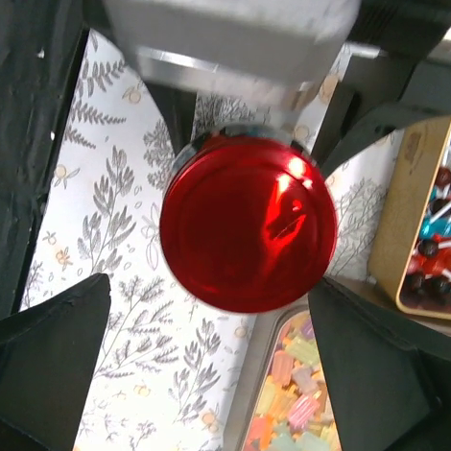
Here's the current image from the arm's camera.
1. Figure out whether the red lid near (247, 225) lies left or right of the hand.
Right for the red lid near (247, 225).
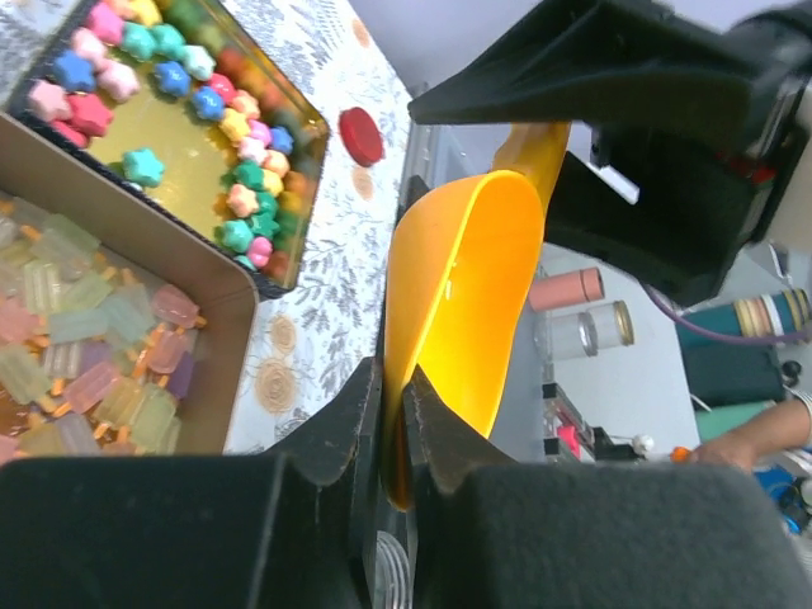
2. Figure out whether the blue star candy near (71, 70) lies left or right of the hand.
Left for the blue star candy near (71, 70).
